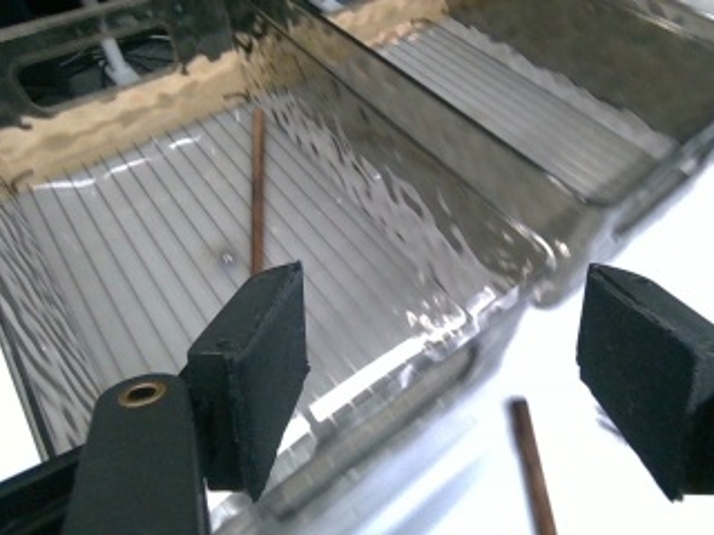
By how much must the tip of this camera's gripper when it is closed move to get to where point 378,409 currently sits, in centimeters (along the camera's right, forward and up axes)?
(-1.4, 2.4, -3.2)

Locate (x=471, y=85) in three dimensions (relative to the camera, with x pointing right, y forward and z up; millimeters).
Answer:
(84, 346, 133)

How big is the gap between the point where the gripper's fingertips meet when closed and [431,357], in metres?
0.036

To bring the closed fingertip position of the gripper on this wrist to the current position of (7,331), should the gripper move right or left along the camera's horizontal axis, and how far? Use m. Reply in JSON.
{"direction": "left", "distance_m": 0.122}

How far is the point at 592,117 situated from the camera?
1.054 feet

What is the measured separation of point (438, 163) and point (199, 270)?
13.7 centimetres

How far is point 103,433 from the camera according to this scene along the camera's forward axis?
0.062m

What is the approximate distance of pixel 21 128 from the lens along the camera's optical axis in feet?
0.920

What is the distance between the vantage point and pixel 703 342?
0.065 meters

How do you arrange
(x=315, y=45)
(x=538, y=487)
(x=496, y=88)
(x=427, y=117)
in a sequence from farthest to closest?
(x=496, y=88) > (x=315, y=45) > (x=427, y=117) > (x=538, y=487)

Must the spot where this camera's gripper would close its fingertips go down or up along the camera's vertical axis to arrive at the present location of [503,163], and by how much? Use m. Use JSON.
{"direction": "up", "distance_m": 0.051}

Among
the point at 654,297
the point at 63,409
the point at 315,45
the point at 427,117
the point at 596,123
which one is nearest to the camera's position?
the point at 654,297

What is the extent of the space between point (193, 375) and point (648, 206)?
238mm

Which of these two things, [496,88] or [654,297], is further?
[496,88]

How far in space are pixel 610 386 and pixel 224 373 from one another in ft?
0.220

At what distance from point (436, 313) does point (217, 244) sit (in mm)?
121

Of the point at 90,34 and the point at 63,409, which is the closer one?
the point at 63,409

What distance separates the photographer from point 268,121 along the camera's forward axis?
32.2 centimetres

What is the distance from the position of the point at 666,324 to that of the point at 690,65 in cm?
28.2

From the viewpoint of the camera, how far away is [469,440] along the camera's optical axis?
0.660ft

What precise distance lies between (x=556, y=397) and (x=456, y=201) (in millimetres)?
100

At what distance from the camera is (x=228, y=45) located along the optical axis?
312mm

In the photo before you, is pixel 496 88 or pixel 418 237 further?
pixel 496 88

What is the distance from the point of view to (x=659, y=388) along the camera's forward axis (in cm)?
7.1

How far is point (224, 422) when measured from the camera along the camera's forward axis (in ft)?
0.238

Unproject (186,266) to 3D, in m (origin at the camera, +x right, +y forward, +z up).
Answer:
(-0.087, 0.258, 0.001)

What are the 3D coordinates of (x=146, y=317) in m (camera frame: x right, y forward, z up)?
(-0.100, 0.241, -0.024)
